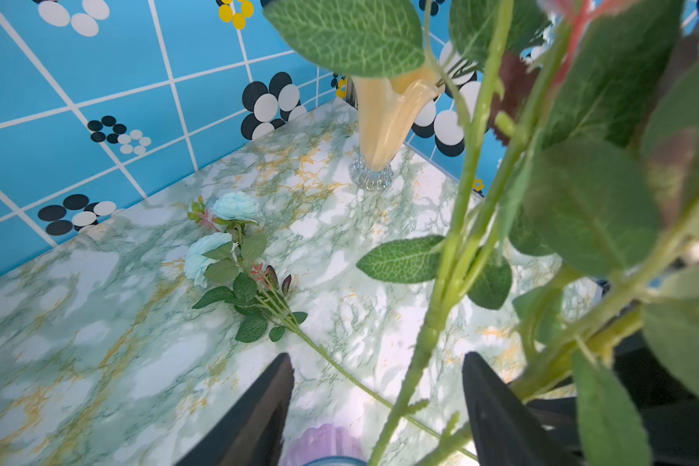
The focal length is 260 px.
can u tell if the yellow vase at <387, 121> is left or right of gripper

right

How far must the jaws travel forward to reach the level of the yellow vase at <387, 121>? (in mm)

around 351 mm

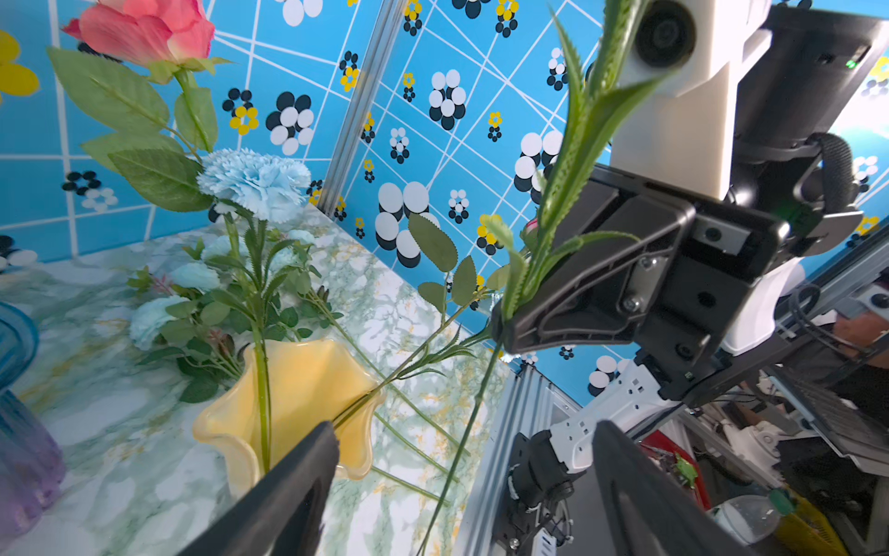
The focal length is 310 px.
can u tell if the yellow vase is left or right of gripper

left

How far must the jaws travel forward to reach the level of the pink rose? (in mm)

around 197 mm

